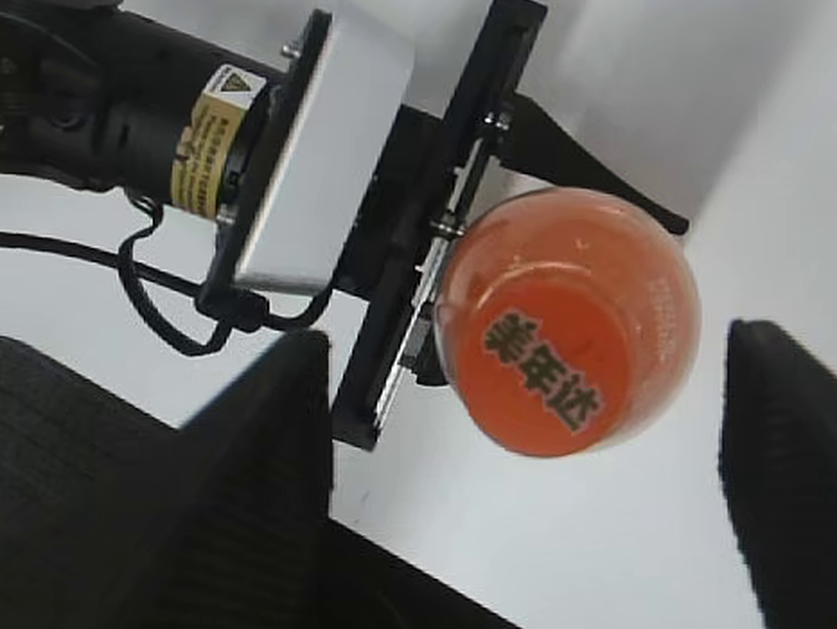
Horizontal alignment with the label at [232, 88] requires moving which way, left or right?
Answer: left
After going 4 inches forward, am I still short of the label at [232, 88]?
Answer: Yes
